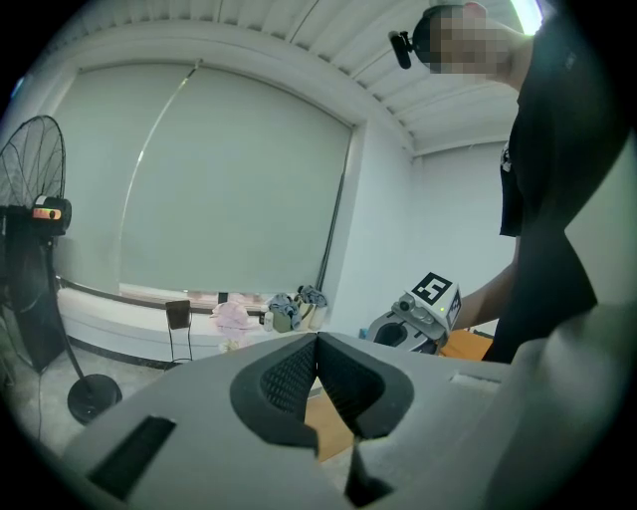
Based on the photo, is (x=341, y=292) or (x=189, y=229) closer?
(x=189, y=229)

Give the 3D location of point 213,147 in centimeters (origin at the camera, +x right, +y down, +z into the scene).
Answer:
(-84.3, -85.8, 91.3)

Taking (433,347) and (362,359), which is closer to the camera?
(362,359)

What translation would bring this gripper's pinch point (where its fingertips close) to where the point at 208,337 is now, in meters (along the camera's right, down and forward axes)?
(-0.772, 0.527, 0.721)

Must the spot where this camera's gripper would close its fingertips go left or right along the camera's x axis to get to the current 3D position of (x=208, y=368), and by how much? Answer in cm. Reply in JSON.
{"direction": "left", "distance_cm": 6.1}

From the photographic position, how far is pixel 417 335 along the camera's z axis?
193 mm

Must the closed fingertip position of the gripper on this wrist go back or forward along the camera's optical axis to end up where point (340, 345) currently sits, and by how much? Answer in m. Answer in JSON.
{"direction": "back", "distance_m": 0.024}

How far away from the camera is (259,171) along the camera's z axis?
1152 millimetres

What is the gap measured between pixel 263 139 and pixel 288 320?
62.10 inches

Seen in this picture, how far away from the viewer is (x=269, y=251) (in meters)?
1.310

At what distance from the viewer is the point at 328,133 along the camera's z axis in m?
1.405

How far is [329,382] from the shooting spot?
0.271ft

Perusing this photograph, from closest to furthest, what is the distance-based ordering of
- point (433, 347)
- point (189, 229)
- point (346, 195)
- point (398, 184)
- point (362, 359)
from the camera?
point (362, 359)
point (433, 347)
point (189, 229)
point (346, 195)
point (398, 184)

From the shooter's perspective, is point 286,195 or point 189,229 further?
point 286,195

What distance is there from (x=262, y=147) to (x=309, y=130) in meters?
0.550

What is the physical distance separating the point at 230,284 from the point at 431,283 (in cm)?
135.5

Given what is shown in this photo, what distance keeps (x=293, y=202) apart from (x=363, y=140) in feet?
3.394

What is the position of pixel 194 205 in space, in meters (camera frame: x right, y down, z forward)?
(-0.947, -0.372, 0.932)

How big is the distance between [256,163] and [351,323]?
1.819 meters

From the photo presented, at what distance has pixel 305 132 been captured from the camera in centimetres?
127.8

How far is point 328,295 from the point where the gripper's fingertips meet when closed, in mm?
1398

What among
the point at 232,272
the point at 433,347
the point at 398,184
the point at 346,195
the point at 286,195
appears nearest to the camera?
the point at 433,347

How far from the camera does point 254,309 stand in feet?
4.356

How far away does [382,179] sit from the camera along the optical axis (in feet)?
5.006

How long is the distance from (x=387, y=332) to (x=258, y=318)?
1.288 metres

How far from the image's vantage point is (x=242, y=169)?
1.075 meters

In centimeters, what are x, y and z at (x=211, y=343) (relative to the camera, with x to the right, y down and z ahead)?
(-75.7, 63.4, 84.1)
